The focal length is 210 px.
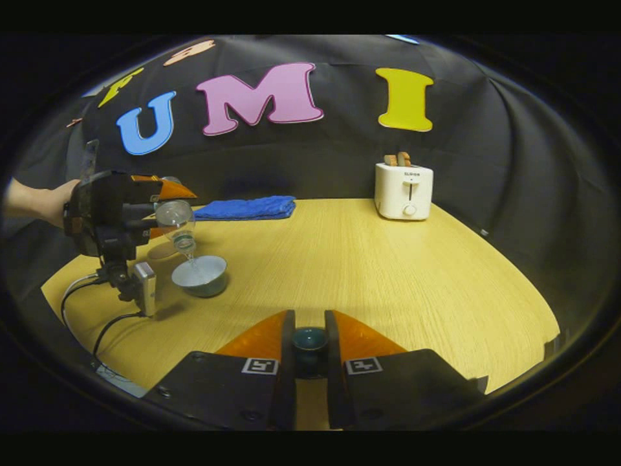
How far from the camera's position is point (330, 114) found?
0.515m

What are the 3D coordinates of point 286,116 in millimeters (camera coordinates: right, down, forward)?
(-71, -394, 520)

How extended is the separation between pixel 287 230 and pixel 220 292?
0.248 m

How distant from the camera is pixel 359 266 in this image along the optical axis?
1.070 ft

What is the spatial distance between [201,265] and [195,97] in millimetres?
624

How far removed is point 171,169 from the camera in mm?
625

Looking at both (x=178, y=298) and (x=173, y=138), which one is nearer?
(x=178, y=298)

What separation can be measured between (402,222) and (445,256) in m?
0.192

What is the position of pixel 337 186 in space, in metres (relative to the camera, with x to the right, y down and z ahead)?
(0.093, -0.177, 0.674)

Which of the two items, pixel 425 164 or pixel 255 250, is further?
pixel 425 164

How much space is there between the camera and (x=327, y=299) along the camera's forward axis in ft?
0.845

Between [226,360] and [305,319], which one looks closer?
[226,360]

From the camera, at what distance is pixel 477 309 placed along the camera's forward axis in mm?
191

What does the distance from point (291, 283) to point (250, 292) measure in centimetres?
6.3

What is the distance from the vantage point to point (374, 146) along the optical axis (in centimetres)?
57.2

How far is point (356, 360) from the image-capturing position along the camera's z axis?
0.069 m

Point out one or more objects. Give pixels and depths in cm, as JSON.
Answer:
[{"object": "lid", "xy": [310, 338], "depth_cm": 10.6}]

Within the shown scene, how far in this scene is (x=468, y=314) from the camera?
0.622 ft
